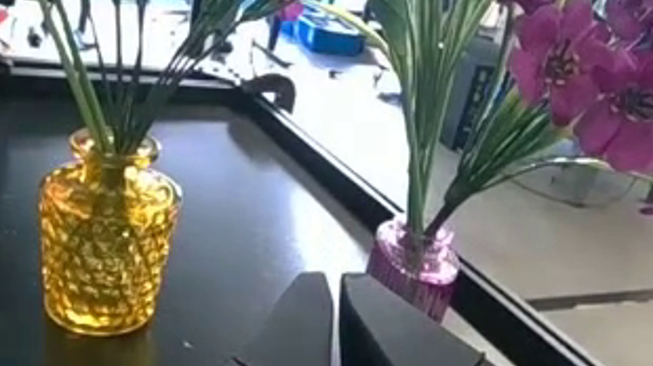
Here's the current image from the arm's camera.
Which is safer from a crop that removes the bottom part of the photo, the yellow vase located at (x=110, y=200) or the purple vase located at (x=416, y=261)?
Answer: The yellow vase.
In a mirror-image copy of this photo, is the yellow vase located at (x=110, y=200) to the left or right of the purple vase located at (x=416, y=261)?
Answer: Right.
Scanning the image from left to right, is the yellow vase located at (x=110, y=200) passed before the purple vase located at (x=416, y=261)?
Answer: Yes.
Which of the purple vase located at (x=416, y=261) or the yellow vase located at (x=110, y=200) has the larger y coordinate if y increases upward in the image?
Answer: The yellow vase.
